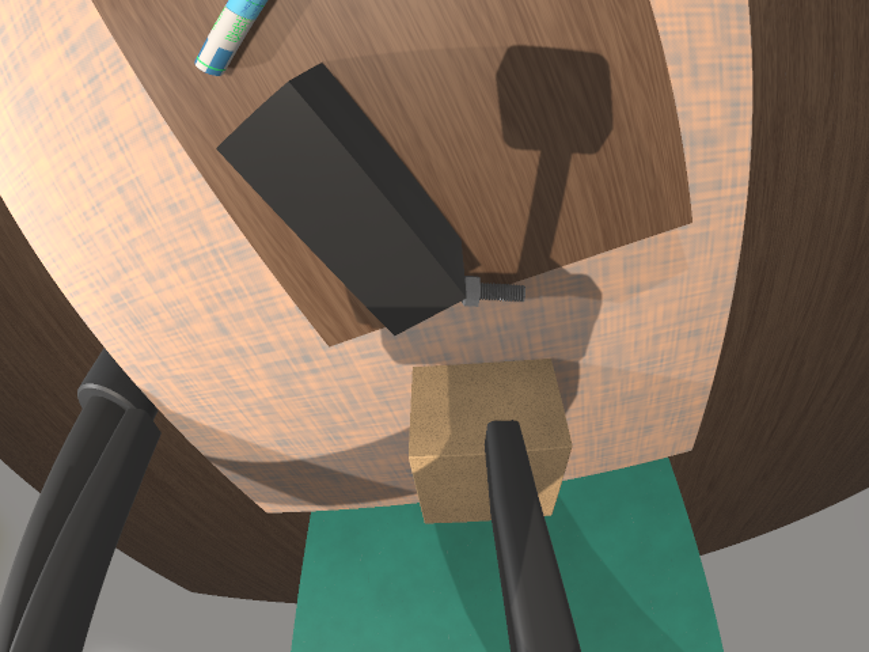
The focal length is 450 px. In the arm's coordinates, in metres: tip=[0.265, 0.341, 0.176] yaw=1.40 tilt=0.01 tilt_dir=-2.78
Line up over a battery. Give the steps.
Battery: at (227, 35)
Spot straight below the gripper: (359, 224)
Gap right in the picture: about -0.068 m
Gap up in the picture: about 0.091 m
Picture right, in the arm's axes = (cos(yaw), sin(yaw)) = (cos(1.40), sin(1.40)) = (0.170, 0.985)
Picture up, in the arm's axes = (-sin(yaw), cos(yaw)) = (-0.985, 0.170)
Move = gap right * picture right + gap up * picture up = -0.068 * (0.170, 0.985) + 0.091 * (-0.985, 0.170) = (-0.101, -0.052) m
Target = tip + move = (0.265, 0.341) + (-0.101, -0.052) = (0.164, 0.289) m
Length of the move = sqrt((-0.101)^2 + (-0.052)^2) = 0.114 m
Lined up to begin with (within 0.02 m)? 0.114 >= 0.02, so no
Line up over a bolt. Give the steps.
Bolt: at (490, 292)
Spot straight below the gripper: (359, 224)
Gap right in the picture: about 0.071 m
Gap up in the picture: about -0.075 m
Picture right, in the arm's axes = (cos(yaw), sin(yaw)) = (cos(1.40), sin(1.40)) = (0.170, 0.985)
Picture up, in the arm's axes = (-sin(yaw), cos(yaw)) = (-0.985, 0.170)
Move = gap right * picture right + gap up * picture up = 0.071 * (0.170, 0.985) + (-0.075) * (-0.985, 0.170) = (0.086, 0.057) m
Target = tip + move = (0.265, 0.341) + (0.086, 0.057) = (0.351, 0.398) m
Length of the move = sqrt(0.086^2 + 0.057^2) = 0.103 m
Lined up to begin with (within 0.02 m)? 0.103 >= 0.02, so no
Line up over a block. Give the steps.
Block: at (350, 200)
Spot straight below the gripper: (359, 224)
Gap right in the picture: about -0.003 m
Gap up in the picture: about 0.012 m
Picture right, in the arm's axes = (cos(yaw), sin(yaw)) = (cos(1.40), sin(1.40)) = (0.170, 0.985)
Picture up, in the arm's axes = (-sin(yaw), cos(yaw)) = (-0.985, 0.170)
Move = gap right * picture right + gap up * picture up = -0.003 * (0.170, 0.985) + 0.012 * (-0.985, 0.170) = (-0.012, -0.001) m
Target = tip + move = (0.265, 0.341) + (-0.012, -0.001) = (0.253, 0.340) m
Length of the move = sqrt((-0.012)^2 + (-0.001)^2) = 0.012 m
Lined up to begin with (within 0.02 m)? 0.012 < 0.02, so yes
